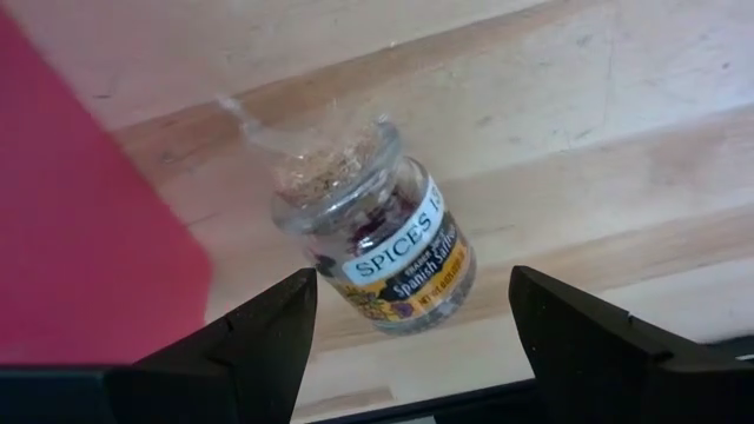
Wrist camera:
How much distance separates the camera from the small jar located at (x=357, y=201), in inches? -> 3.7
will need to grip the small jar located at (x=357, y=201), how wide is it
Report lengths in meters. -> 0.038
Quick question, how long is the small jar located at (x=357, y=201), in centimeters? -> 6.0
